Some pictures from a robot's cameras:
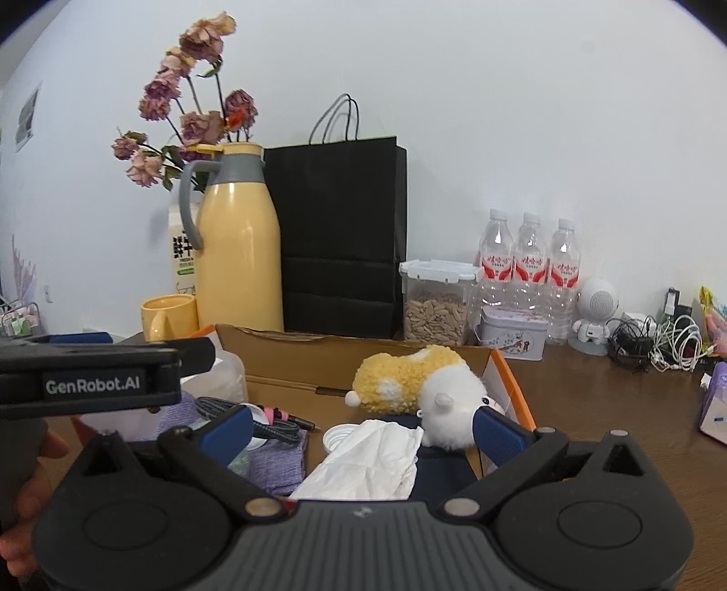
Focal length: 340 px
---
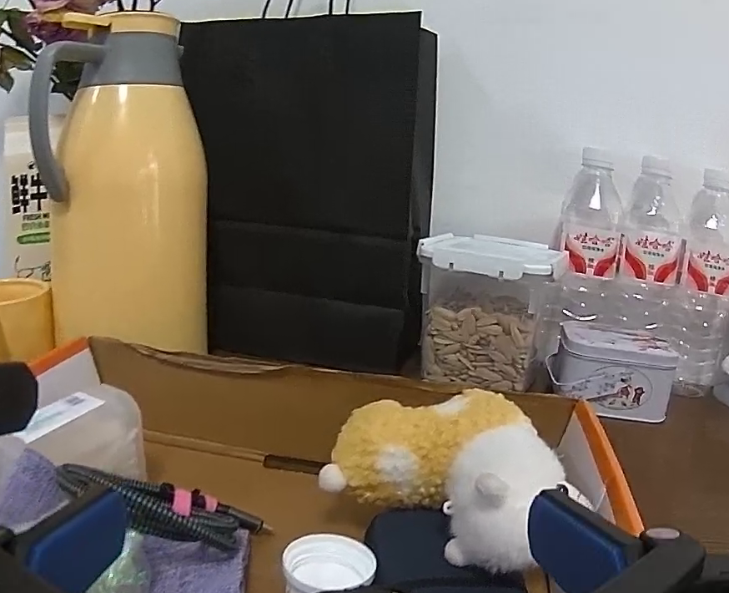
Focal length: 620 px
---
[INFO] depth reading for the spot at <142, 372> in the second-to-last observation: 11 centimetres
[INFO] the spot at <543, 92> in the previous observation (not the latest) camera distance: 44 centimetres
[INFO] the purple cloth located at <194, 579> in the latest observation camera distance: 23 centimetres
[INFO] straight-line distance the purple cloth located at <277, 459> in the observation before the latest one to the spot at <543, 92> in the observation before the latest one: 69 centimetres
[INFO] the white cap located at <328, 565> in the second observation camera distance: 25 centimetres
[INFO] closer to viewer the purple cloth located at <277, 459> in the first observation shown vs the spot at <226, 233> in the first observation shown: the purple cloth located at <277, 459> in the first observation shown
